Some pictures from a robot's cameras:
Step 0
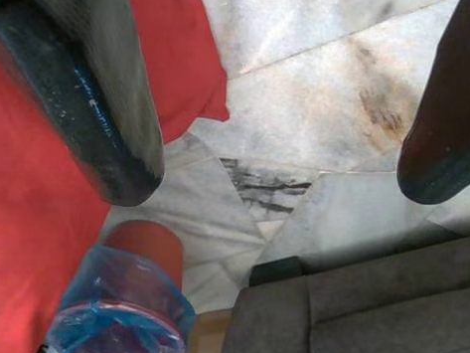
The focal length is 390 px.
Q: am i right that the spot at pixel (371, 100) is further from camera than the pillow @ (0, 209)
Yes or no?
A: Yes
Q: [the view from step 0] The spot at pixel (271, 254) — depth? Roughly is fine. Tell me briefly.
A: Looks like 38 inches.
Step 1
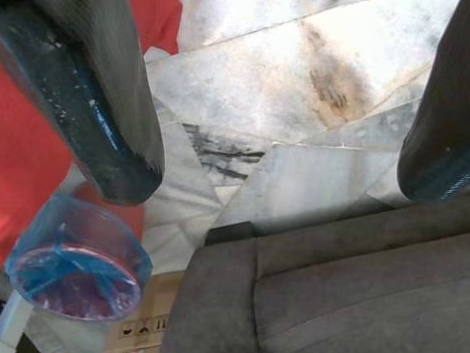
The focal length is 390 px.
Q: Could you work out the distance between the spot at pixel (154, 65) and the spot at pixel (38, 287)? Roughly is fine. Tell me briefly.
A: ~22 inches
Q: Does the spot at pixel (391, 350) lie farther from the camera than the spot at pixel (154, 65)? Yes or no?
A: No
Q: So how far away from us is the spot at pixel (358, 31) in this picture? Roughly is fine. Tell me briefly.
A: Roughly 30 inches.
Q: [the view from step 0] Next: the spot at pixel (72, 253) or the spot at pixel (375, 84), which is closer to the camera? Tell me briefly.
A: The nearer one is the spot at pixel (72, 253).
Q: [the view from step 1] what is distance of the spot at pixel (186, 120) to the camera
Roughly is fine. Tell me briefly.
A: It's roughly 35 inches from the lens.
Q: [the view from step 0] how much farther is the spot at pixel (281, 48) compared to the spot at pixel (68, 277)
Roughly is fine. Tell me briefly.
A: It's 12 inches deeper.
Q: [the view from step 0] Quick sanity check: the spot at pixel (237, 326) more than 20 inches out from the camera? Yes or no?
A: Yes
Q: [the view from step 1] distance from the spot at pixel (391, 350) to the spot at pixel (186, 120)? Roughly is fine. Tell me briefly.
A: Looks like 25 inches.
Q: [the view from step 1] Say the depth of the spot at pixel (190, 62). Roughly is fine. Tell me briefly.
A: Its depth is about 32 inches.
